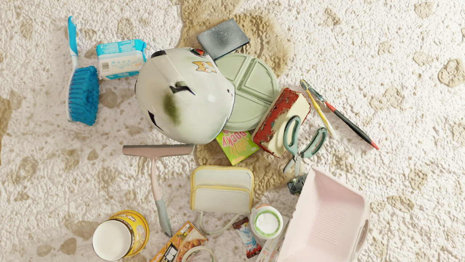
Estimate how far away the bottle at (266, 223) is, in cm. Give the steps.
Edge pixels: (266, 203), (266, 239)
True span parallel to the image plane ≈ 8.4 cm
Apparent span = 239 - 203 = 36 px
Focal length ≈ 330 px
Distance from the camera = focal length × true span / apparent span = 330 × 8.4 / 36 = 77.0 cm
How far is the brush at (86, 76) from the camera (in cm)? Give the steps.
Edge pixels: (72, 16), (69, 121)
True span parallel to the image plane ≈ 28.4 cm
Apparent span = √((72 - 69)² + (121 - 16)²) = 105 px
Distance from the camera = focal length × true span / apparent span = 330 × 28.4 / 105 = 89.3 cm
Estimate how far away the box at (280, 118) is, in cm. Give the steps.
Edge pixels: (300, 92), (264, 150)
True span parallel to the image plane ≈ 17.4 cm
Apparent span = √((300 - 264)² + (150 - 92)²) = 68 px
Distance from the camera = focal length × true span / apparent span = 330 × 17.4 / 68 = 84.4 cm
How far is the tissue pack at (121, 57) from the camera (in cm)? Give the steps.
Edge pixels: (98, 59), (146, 59)
True span parallel to the image plane ≈ 13.1 cm
Apparent span = 146 - 98 = 48 px
Distance from the camera = focal length × true span / apparent span = 330 × 13.1 / 48 = 90.1 cm
